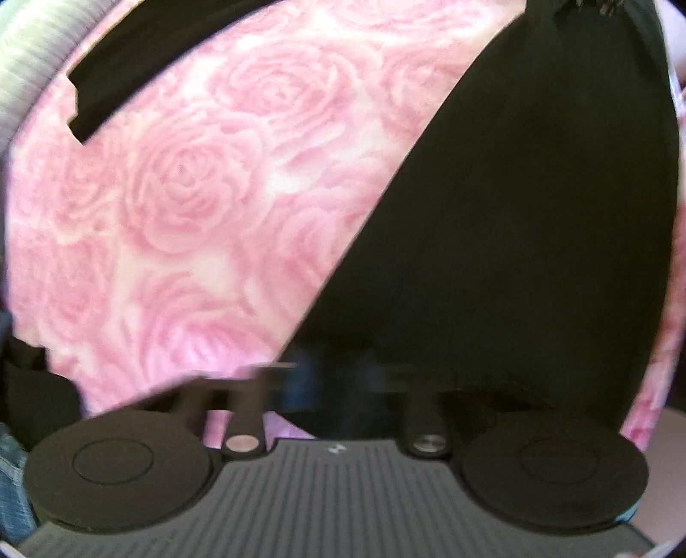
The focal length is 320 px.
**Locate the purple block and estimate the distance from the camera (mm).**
The camera can't see the purple block from here.

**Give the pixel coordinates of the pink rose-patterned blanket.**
(x=206, y=206)

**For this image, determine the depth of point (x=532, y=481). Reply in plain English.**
The picture puts point (x=532, y=481) at a depth of 43 mm.

